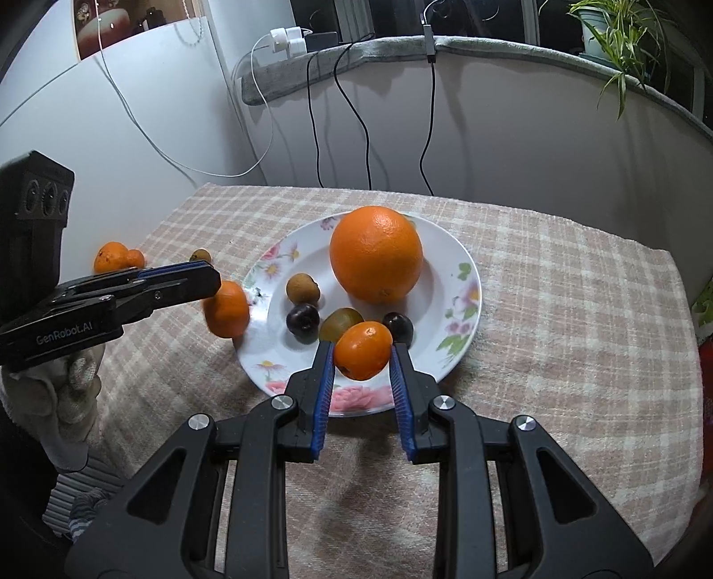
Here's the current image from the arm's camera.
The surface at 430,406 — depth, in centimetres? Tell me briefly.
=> 7.7cm.
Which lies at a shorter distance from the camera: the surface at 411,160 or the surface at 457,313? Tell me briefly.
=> Should be the surface at 457,313.
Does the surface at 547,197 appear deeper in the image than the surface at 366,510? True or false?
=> true
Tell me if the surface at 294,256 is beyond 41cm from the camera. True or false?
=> false
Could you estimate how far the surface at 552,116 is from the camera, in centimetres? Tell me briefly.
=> 27.9cm or so.
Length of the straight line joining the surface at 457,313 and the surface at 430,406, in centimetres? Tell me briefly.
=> roughly 9.8cm
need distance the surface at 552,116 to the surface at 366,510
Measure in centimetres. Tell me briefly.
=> I get 50.3cm.
